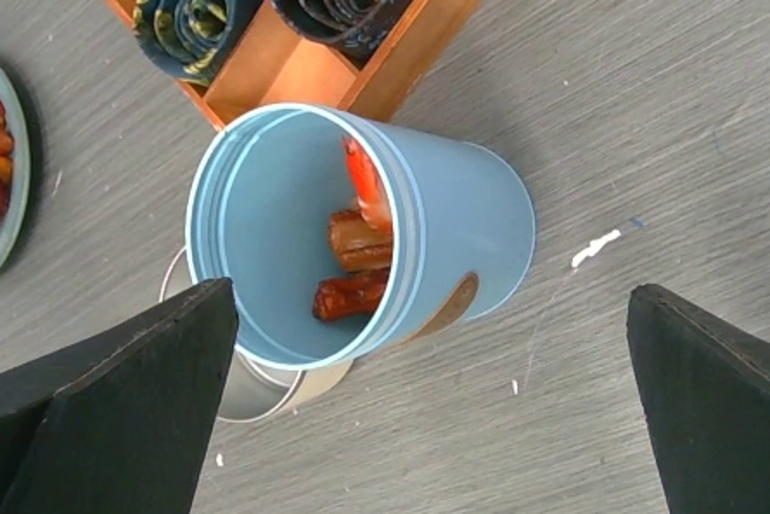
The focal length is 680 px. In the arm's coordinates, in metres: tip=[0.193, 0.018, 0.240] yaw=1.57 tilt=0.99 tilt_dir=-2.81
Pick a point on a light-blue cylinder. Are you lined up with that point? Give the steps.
Light-blue cylinder: pixel (272, 180)
Where the gripper would land if lowered vertically: (629, 262)
Gap right in the image ≈ -0.138 m
Gap up in the image ≈ 0.040 m
Image right, in the arm's axes = (cos(yaw), sin(yaw)) = (cos(1.57), sin(1.57)) = (0.001, 1.000)
Image up, in the arm's axes = (-sin(yaw), cos(yaw)) = (-1.000, 0.001)
Move = gap right * image right + gap up * image up = -0.138 * (0.001, 1.000) + 0.040 * (-1.000, 0.001) = (-0.040, -0.138) m
Goal = tip + move = (0.193, 0.018) + (-0.040, -0.138) = (0.153, -0.120) m
Length of the move = sqrt((-0.040)^2 + (-0.138)^2) = 0.144 m
Lined up (within 0.02 m)? 0.144 >= 0.02, so no
